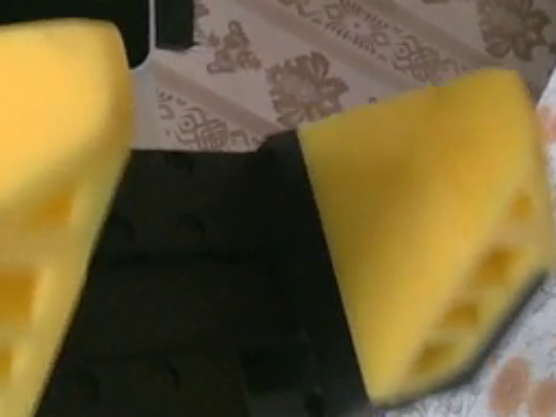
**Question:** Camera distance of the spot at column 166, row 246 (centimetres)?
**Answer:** Approximately 17.1 centimeters

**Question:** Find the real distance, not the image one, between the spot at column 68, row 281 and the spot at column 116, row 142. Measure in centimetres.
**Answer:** Approximately 2.1 centimeters

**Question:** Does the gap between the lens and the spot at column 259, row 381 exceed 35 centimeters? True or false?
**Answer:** False

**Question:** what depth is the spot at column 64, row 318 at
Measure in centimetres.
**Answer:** Approximately 10.5 centimeters

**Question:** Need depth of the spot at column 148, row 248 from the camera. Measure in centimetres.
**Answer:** Approximately 16.9 centimeters

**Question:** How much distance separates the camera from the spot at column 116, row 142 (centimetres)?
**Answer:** Approximately 8.8 centimeters

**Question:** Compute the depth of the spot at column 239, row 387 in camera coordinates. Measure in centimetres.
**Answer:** Approximately 16.6 centimeters

